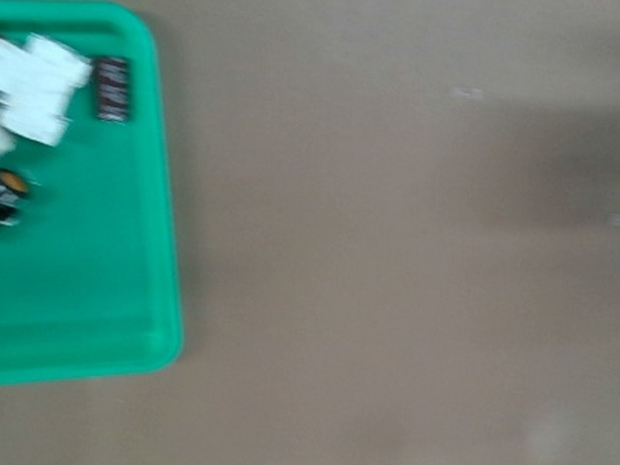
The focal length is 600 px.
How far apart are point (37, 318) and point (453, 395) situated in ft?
1.519

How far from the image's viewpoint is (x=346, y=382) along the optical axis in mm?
662

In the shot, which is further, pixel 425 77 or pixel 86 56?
pixel 425 77

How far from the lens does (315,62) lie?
1.804ft

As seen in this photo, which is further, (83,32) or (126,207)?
(126,207)

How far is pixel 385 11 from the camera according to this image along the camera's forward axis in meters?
0.547

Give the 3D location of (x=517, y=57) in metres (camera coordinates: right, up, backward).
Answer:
(0.202, 0.169, -0.581)

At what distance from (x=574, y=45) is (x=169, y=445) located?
595mm

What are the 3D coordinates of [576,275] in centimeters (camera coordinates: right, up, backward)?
(30.7, -5.0, -67.1)

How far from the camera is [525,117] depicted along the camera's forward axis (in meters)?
0.601

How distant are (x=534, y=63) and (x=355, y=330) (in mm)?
327

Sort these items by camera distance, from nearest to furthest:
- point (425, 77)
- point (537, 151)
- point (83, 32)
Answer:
point (83, 32) → point (425, 77) → point (537, 151)

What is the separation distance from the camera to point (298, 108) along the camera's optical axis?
1.837 feet

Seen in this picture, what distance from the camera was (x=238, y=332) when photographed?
62.0 centimetres

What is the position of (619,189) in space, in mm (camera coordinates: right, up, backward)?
(341, 47, -646)

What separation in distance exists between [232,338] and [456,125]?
315 millimetres

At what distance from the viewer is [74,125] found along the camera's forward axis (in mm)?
526

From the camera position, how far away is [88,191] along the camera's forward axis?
546mm

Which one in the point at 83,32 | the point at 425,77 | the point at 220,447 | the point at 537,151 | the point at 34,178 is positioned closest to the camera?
the point at 83,32

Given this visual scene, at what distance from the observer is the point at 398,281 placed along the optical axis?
0.634 m

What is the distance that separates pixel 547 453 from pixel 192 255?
1.735ft

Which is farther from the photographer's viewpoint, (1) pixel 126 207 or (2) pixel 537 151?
(2) pixel 537 151

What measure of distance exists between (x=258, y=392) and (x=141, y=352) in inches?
5.38
